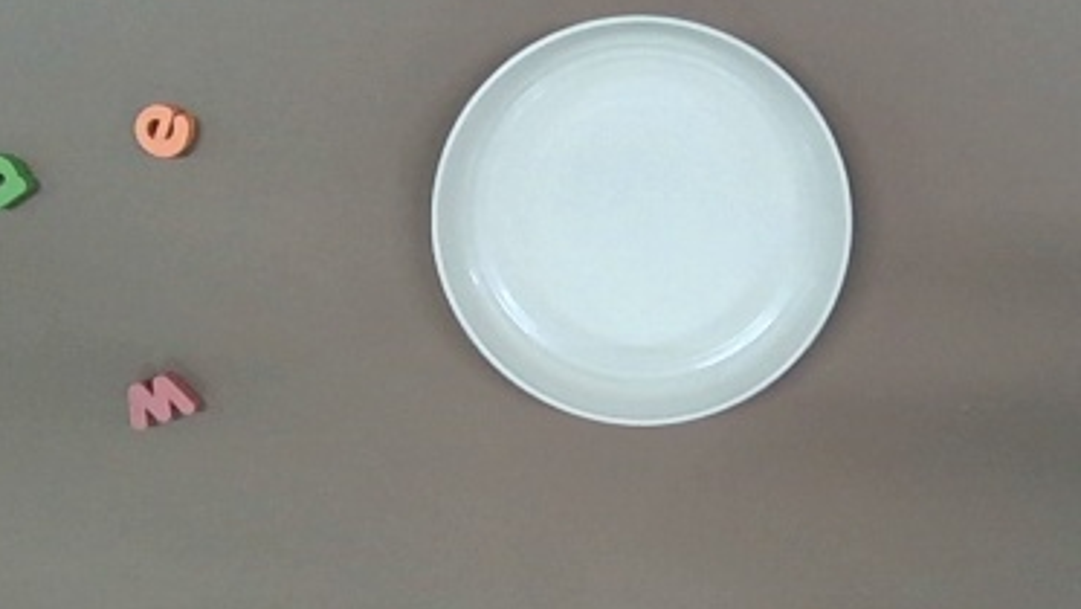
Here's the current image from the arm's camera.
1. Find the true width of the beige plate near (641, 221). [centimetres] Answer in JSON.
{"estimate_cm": 20.0}
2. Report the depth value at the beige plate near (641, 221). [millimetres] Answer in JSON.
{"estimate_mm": 550}
